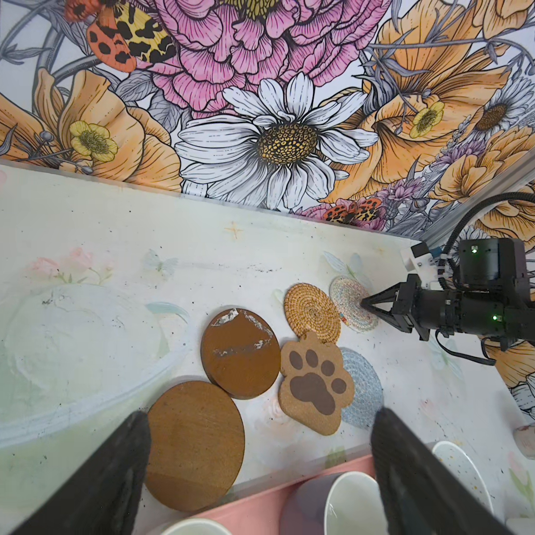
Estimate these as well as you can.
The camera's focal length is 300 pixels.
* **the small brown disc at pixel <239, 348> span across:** 11.0 cm.
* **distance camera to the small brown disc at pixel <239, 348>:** 39.0 cm.
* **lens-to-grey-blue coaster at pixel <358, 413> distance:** 43.0 cm.
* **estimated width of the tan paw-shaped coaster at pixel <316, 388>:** 11.5 cm.
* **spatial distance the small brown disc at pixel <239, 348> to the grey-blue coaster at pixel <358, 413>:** 19.9 cm.
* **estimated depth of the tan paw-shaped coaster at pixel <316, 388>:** 41.2 cm.
